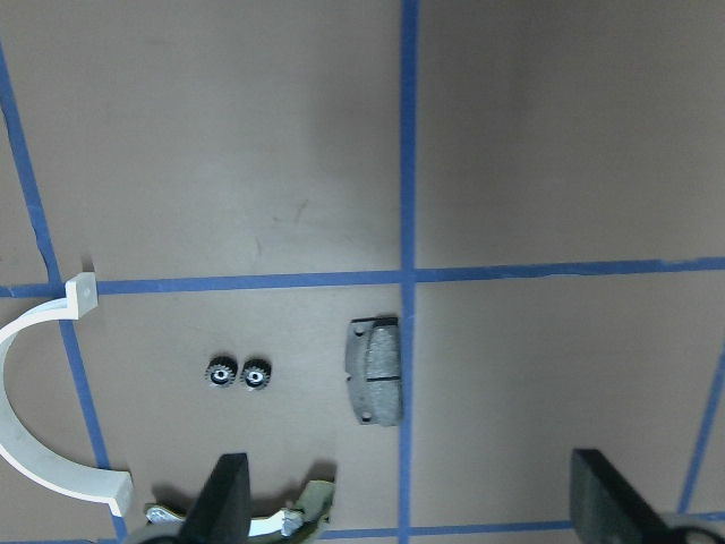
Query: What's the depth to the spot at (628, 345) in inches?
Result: 15.4
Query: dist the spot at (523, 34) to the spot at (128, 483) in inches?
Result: 17.5
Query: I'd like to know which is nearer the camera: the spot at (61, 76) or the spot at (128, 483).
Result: spot at (61, 76)
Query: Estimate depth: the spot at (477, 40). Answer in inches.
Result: 12.3
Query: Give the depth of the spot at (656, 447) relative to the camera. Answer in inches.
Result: 16.9
